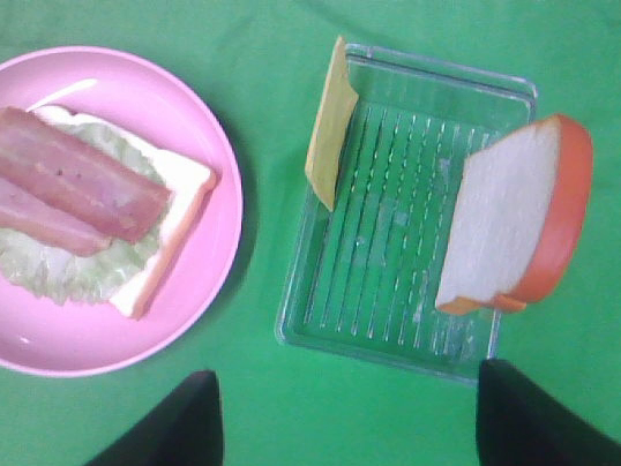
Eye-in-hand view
Is the bacon seen at (68, 173) inside a full-height crop that spans from the image's right edge to the gripper?

No

If someone pokes the right side of the bread seen at (522, 196) from the camera's perspective, does it slide farther or closer with respect to the bacon seen at (68, 173)?

Closer

